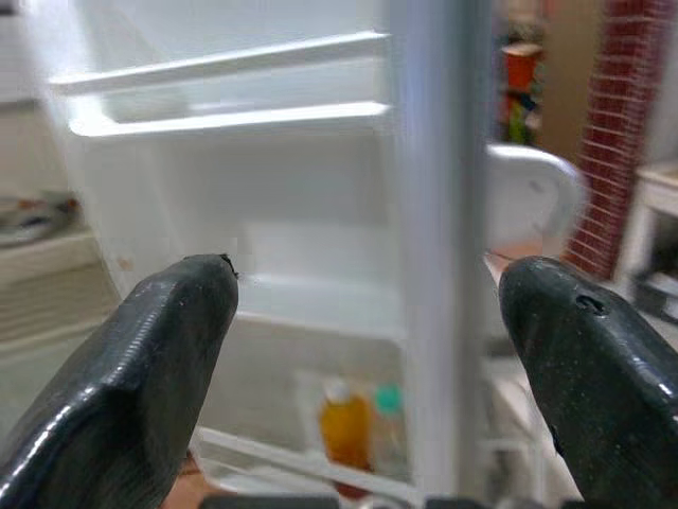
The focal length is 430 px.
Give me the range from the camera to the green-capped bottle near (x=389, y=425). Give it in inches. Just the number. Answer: 21.2
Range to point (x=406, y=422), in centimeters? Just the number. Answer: 49.9
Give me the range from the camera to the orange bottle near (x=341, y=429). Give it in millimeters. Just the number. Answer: 580
